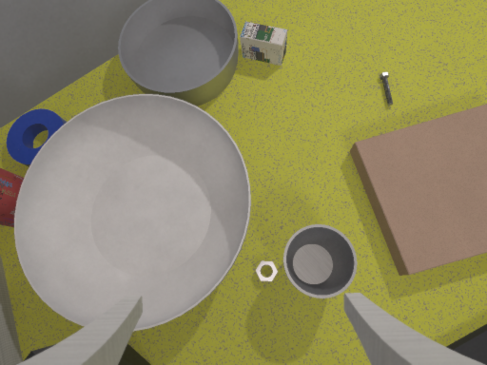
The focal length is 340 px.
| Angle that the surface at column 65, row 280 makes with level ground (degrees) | 50 |
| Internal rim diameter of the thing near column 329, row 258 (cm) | 5.7 |
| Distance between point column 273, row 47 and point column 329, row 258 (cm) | 24.2 |
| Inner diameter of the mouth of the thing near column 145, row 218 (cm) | 22.4 |
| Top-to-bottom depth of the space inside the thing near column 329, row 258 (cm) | 5.7 |
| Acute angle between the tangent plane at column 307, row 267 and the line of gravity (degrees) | 90 |
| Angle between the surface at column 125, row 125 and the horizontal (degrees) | 46 |
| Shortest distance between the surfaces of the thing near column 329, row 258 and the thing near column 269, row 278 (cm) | 1.3 |
